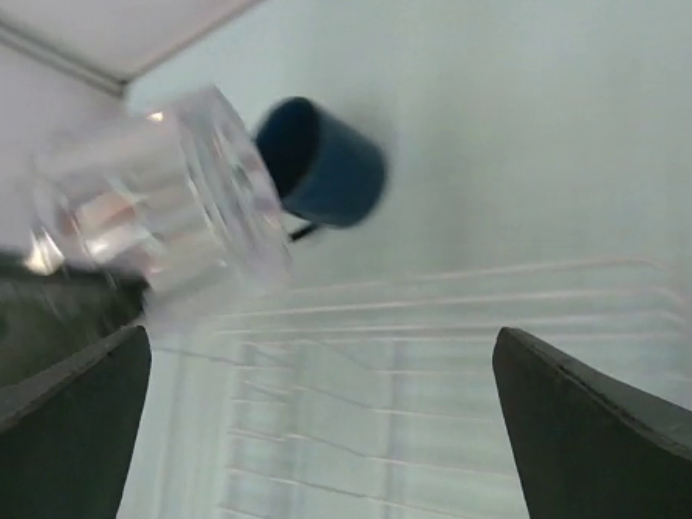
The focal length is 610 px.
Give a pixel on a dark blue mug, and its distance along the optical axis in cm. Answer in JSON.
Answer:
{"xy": [321, 166], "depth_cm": 44.4}

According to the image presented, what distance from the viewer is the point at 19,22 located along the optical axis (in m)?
0.818

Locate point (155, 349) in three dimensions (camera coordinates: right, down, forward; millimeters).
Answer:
(-215, 101, 673)

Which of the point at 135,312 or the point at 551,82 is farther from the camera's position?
the point at 551,82

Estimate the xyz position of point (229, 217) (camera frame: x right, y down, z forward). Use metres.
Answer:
(-0.034, -0.012, 0.174)

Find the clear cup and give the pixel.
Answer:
[155, 200]

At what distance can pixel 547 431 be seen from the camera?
4.48 inches

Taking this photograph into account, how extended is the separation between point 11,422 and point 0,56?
0.901 meters

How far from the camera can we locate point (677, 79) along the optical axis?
0.367 metres

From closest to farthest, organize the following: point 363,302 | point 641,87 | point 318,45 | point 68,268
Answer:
point 68,268
point 641,87
point 363,302
point 318,45

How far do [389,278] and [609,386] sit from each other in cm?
37.2

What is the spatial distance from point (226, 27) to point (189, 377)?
0.428m

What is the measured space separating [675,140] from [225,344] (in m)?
0.417

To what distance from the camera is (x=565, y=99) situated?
41.4 cm

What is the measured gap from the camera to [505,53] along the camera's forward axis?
456 millimetres

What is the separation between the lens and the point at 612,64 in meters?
0.397

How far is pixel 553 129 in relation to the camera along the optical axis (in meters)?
0.414

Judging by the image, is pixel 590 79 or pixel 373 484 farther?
pixel 373 484

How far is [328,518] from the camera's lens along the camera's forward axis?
1.498 ft
